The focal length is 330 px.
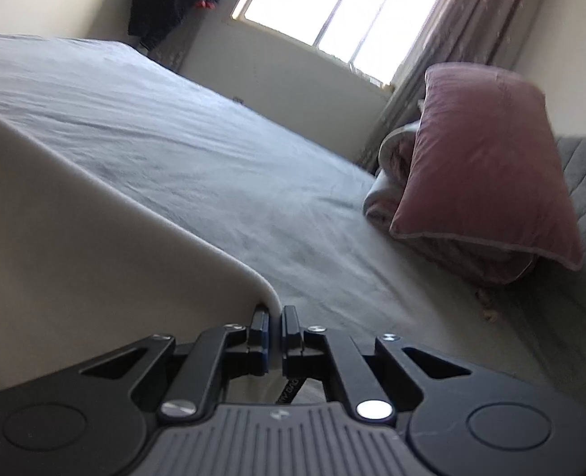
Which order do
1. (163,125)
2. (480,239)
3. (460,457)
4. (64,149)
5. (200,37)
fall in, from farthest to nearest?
(200,37)
(163,125)
(480,239)
(64,149)
(460,457)

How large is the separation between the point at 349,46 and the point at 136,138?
89.93 inches

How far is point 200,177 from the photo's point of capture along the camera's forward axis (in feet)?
1.73

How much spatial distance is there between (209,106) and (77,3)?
63.88 inches

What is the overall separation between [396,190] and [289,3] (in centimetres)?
224.2

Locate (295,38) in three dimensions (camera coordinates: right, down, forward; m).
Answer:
(0.036, -1.512, 2.201)

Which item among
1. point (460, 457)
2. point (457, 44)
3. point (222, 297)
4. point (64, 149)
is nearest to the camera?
point (460, 457)

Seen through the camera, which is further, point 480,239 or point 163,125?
point 163,125

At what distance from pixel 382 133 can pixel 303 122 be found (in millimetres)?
593

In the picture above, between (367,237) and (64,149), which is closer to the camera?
(64,149)

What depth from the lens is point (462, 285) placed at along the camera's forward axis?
70.3 centimetres

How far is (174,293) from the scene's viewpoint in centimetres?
14.6

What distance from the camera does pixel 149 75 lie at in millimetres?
1091

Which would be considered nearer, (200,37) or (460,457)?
(460,457)

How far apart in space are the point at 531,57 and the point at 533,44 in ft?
0.54

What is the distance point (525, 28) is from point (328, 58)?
1.60m

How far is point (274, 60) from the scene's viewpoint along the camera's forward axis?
2250 millimetres

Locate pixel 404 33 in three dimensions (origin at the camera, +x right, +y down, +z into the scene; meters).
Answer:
(0.887, -1.575, 2.117)

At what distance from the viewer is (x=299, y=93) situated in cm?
229.2

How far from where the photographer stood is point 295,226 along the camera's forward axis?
0.53 metres

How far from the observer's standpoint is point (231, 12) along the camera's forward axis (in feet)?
7.10

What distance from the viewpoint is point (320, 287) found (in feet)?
1.35

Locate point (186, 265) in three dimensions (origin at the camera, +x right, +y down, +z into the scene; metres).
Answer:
(-0.049, 0.013, 0.149)
